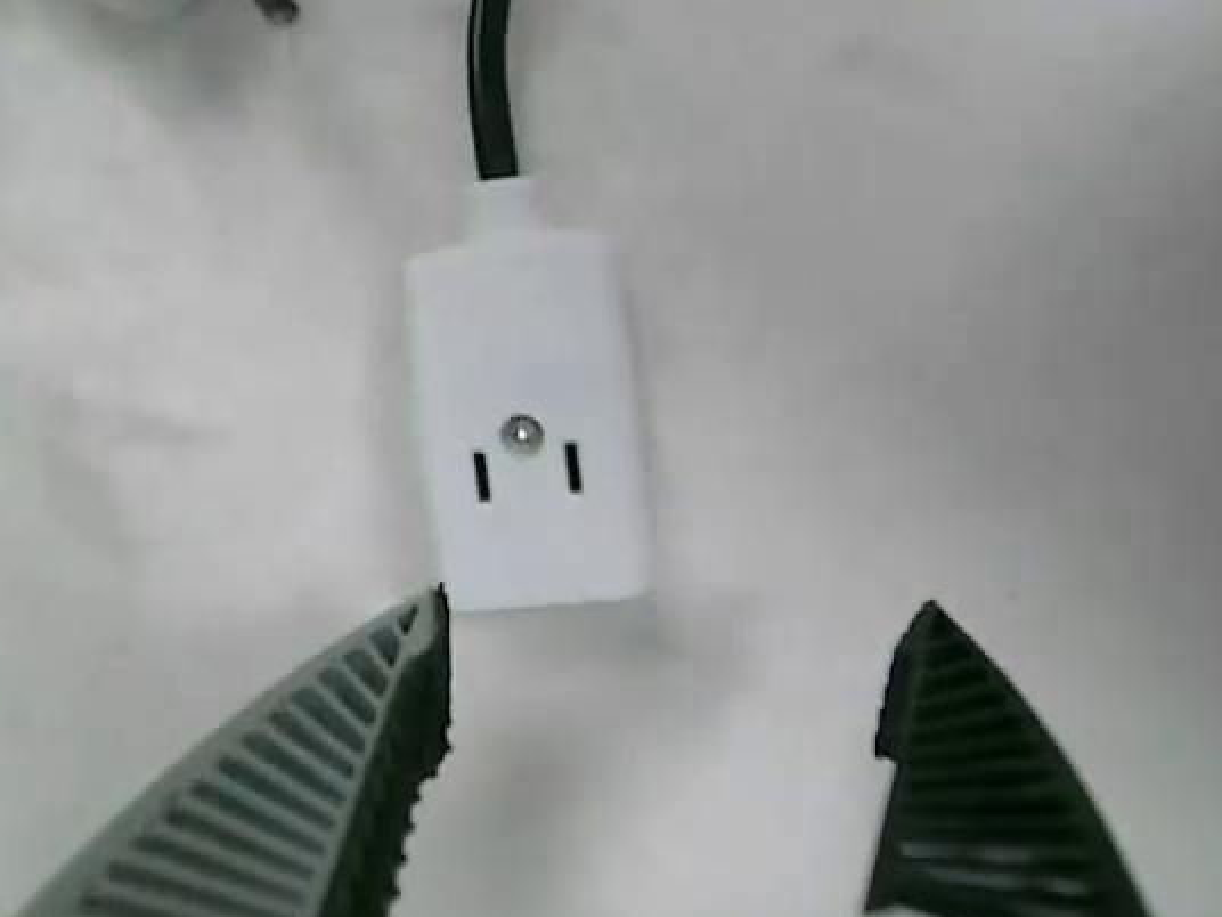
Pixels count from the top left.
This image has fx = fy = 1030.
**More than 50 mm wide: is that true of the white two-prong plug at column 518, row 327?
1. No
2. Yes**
1

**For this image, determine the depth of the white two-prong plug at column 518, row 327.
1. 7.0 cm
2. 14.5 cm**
2

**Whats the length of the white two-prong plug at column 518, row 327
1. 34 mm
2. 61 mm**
2

